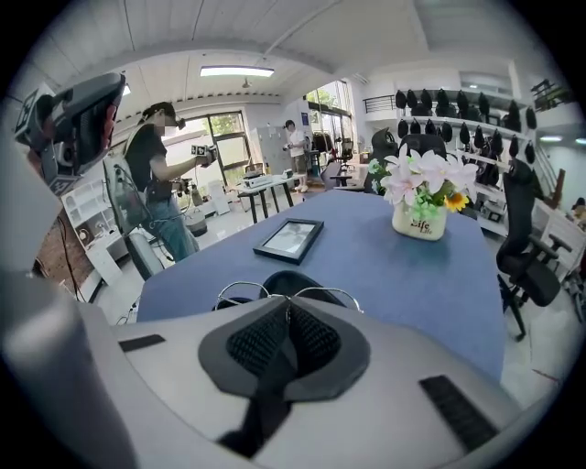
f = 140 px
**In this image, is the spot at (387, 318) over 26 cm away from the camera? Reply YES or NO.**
NO

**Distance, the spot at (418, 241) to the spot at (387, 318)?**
Approx. 21.0 cm

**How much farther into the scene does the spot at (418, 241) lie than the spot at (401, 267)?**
Approx. 4.0 cm

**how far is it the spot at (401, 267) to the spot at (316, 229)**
Approx. 20.4 cm

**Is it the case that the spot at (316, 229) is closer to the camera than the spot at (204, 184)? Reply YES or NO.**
YES

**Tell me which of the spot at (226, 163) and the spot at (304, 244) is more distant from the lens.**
The spot at (226, 163)

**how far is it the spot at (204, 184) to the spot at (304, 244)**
Approx. 423.6 cm

